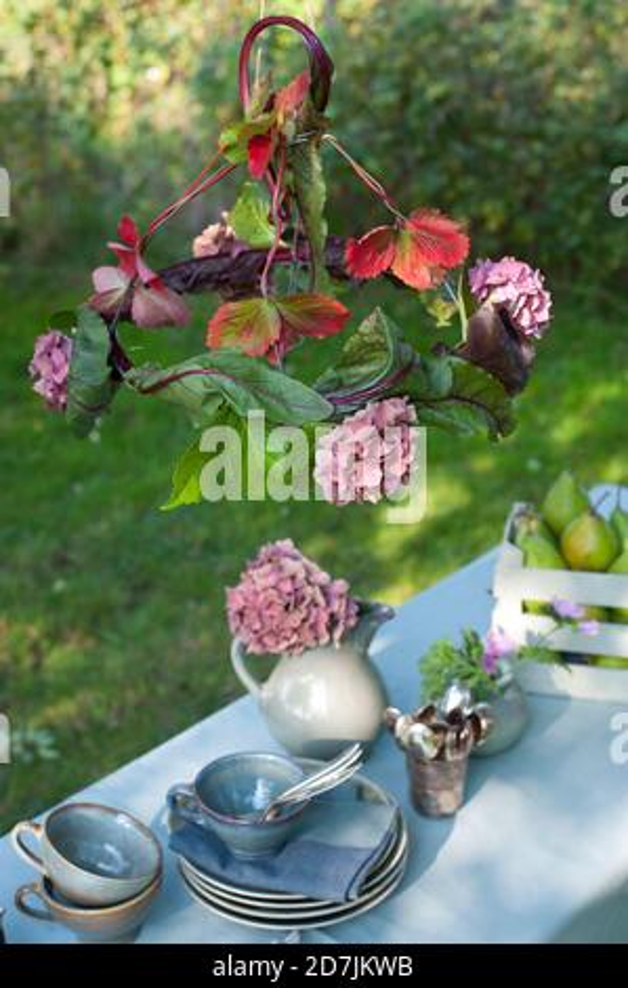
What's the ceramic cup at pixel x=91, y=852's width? 0.09 m
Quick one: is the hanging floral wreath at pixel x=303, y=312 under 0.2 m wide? no
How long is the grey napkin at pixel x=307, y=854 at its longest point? 0.19 m
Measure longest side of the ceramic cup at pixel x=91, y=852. 0.13 m
